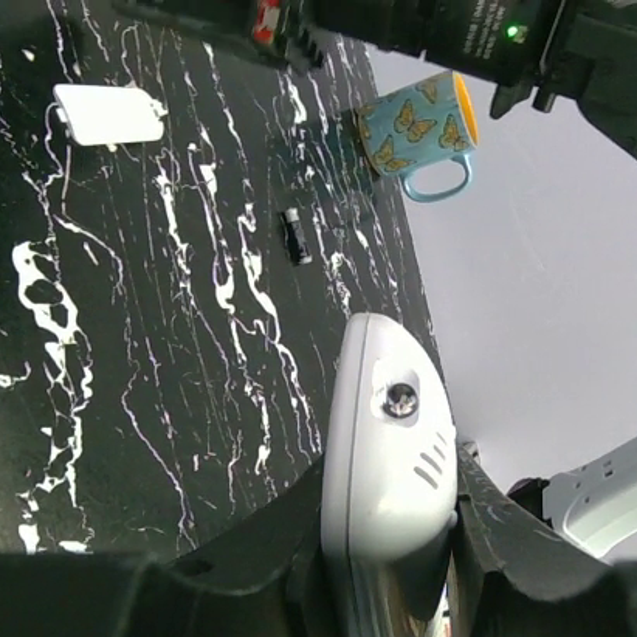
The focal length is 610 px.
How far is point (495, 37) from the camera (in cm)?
28.2
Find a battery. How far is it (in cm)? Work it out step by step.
Location: (298, 247)
Endpoints: (287, 210), (302, 264)
Size in the image = sqrt((302 - 287)^2 + (264 - 210)^2) = 56 px
True size ≈ 4.2 cm
Distance = focal length * true size / size in the image = 610 * 4.2 / 56 = 45.8 cm
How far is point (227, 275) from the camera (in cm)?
37.5
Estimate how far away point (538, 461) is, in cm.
84.5
